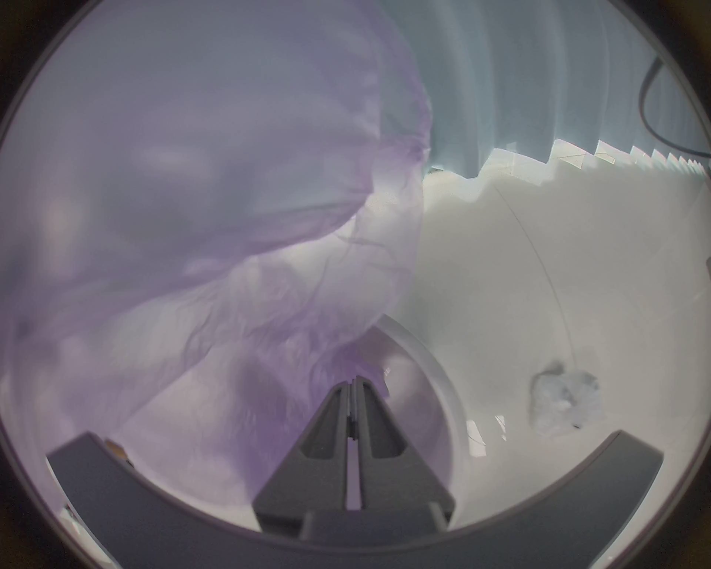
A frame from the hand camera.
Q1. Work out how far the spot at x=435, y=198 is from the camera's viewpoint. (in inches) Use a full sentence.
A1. The photo places the spot at x=435, y=198 at a depth of 16.3 inches.

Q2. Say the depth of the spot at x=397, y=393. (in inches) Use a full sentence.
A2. The estimated depth of the spot at x=397, y=393 from the camera is 11.4 inches.

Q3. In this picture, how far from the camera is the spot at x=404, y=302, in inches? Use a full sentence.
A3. The camera sees the spot at x=404, y=302 at a depth of 14.1 inches.

